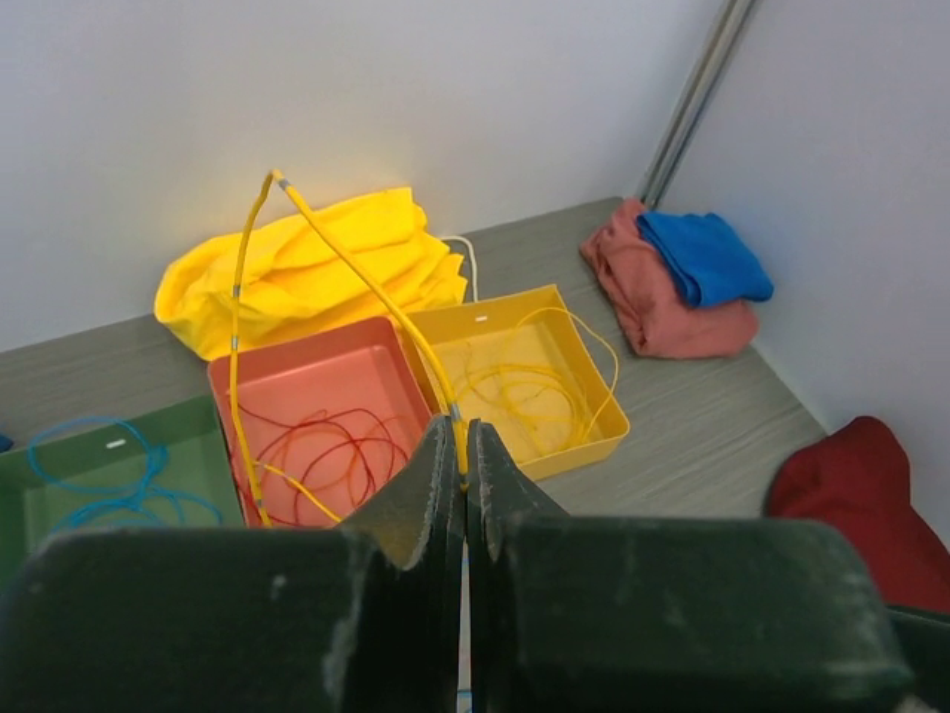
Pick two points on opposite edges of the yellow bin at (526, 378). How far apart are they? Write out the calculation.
Physical size ≈ 20.8 cm
Edge pixels: (482, 301), (572, 468)
Size in pixels = √((572 - 482)² + (468 - 301)²) = 190 px
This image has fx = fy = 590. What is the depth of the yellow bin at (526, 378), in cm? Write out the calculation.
Depth = focal length × physical size / size in pixels = 590 × 20.8 / 190 = 64.6 cm
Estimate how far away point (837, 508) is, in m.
0.593
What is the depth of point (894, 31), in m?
0.553
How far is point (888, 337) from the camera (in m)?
0.640
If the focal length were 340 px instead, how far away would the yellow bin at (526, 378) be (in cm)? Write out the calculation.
Depth = focal length × physical size / size in pixels = 340 × 20.8 / 190 = 37.2 cm
